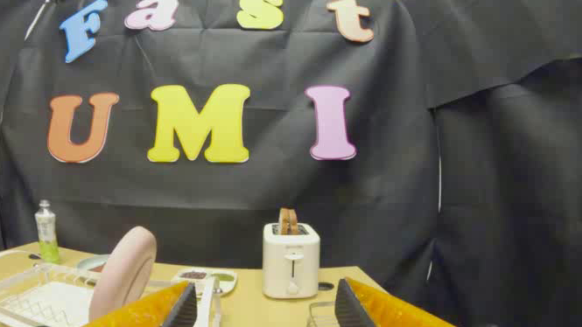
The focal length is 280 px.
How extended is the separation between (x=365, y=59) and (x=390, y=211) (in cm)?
66.2

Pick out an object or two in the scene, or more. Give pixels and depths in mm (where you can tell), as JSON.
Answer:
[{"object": "small dish", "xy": [207, 278]}, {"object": "white toaster", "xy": [291, 260], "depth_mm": 547}, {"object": "green bottle", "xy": [47, 233], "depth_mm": 504}, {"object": "plate", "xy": [123, 270]}, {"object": "white wire dish rack", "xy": [39, 297]}]

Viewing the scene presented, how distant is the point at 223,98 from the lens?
0.92 m

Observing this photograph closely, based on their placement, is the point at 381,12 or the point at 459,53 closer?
the point at 459,53

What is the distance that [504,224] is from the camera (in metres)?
0.61

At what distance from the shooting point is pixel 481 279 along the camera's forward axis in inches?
25.31

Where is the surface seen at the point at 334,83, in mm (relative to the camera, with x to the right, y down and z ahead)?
(165, -341, 1002)

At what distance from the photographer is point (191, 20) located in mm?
930

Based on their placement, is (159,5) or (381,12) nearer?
(159,5)

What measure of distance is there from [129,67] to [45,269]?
830 millimetres

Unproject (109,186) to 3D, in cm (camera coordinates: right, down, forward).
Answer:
(-60.0, 8.3, 79.7)

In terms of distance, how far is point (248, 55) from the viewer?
959 millimetres

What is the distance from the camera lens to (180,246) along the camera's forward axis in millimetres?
819

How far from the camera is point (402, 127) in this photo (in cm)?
97.9

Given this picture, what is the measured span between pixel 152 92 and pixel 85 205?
51.2 centimetres

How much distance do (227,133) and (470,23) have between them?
3.155ft

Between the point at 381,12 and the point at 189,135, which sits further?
the point at 381,12

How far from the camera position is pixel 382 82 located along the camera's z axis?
101.2cm
